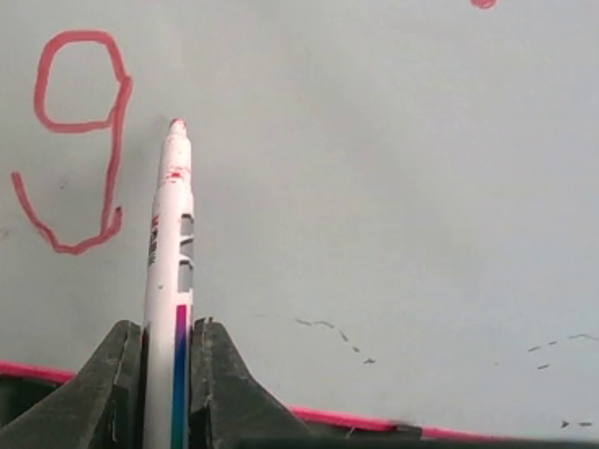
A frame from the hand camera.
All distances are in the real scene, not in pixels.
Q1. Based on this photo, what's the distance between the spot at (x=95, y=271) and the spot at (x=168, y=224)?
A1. 9.4 centimeters.

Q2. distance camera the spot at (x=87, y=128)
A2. 20.6 centimeters.

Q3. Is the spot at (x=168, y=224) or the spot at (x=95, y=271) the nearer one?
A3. The spot at (x=168, y=224).

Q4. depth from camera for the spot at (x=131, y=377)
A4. 11.1 centimeters.

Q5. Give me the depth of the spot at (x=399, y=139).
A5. 22.7 centimeters.

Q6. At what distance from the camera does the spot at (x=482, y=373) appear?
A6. 30.3 centimeters.

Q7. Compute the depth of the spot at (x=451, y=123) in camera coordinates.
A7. 22.6 centimeters.

